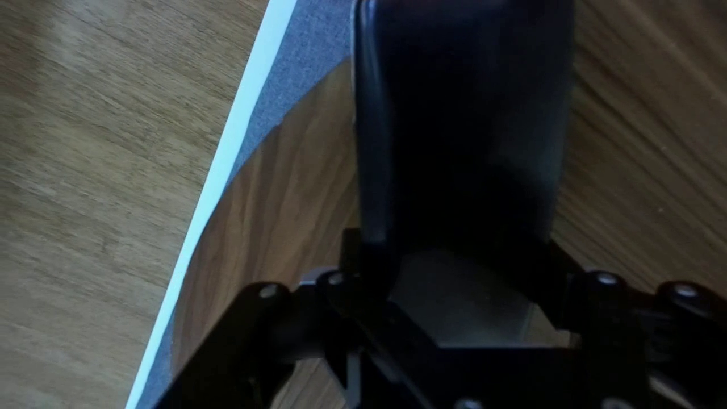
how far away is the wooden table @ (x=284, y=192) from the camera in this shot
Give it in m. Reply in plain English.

The wooden table @ (x=284, y=192) sits 0.167 metres from the camera.

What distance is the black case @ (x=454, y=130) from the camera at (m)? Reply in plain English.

The scene depth at the black case @ (x=454, y=130) is 0.119 metres.

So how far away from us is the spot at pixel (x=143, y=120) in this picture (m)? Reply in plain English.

Measured from the camera, the spot at pixel (x=143, y=120) is 1.091 metres away.

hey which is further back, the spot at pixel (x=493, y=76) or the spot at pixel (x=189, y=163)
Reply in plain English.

Measured from the camera, the farther of the spot at pixel (x=493, y=76) and the spot at pixel (x=189, y=163) is the spot at pixel (x=189, y=163).

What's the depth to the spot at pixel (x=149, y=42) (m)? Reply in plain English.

From the lens, the spot at pixel (x=149, y=42) is about 1.006 metres away.

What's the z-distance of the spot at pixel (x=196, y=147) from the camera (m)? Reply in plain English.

The camera sees the spot at pixel (x=196, y=147) at a depth of 1.121 metres.

